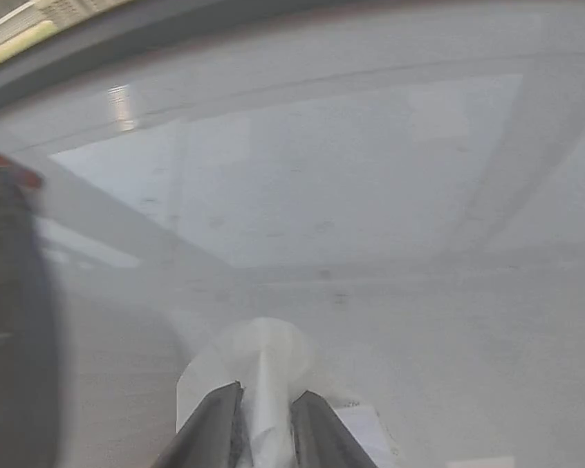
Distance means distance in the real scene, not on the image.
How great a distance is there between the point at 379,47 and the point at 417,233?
0.254 meters

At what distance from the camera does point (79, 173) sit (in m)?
0.493

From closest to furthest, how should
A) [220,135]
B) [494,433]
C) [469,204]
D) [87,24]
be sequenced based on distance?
1. [494,433]
2. [469,204]
3. [220,135]
4. [87,24]

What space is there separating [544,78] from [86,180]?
637 millimetres

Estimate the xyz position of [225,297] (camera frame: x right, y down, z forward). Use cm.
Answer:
(-7.1, 6.8, 37.7)

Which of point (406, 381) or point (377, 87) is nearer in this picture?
point (406, 381)

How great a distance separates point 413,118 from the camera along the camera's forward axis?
0.386 meters

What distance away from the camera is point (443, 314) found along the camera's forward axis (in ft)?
1.047

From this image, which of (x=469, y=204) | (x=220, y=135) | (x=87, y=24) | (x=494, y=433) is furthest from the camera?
(x=87, y=24)

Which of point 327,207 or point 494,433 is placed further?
point 327,207

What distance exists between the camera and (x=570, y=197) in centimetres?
31.7

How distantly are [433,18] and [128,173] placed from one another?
1.558 feet

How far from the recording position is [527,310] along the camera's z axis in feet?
0.984

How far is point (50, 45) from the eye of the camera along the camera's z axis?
1.851 feet

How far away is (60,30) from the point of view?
0.567 metres

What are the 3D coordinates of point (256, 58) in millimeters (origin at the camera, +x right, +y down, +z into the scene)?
(-50, -249, 472)

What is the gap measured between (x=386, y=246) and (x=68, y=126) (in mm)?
554

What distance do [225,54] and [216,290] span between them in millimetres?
348

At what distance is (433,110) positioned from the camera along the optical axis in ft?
1.257

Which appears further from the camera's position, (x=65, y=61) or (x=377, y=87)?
(x=65, y=61)

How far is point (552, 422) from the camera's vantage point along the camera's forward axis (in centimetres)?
26.4

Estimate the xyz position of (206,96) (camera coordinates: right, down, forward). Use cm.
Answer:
(-12.0, -19.3, 47.2)

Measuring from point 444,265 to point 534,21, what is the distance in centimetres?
36.6
